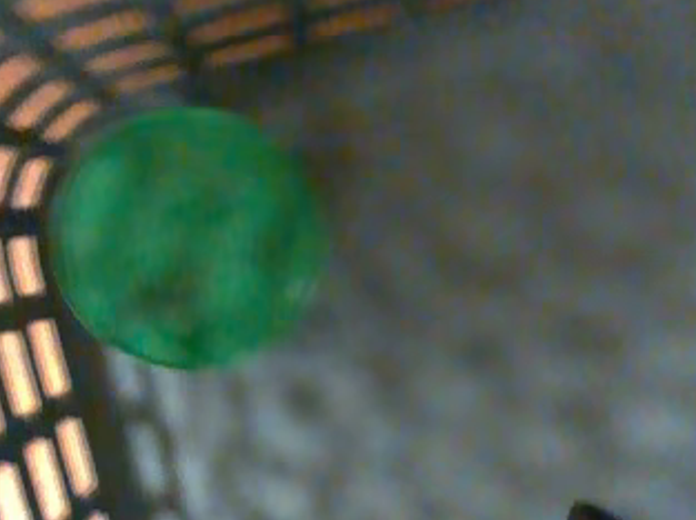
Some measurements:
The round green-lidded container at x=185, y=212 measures 6.6 centimetres across.
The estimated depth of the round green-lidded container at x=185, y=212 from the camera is 17.5 centimetres.
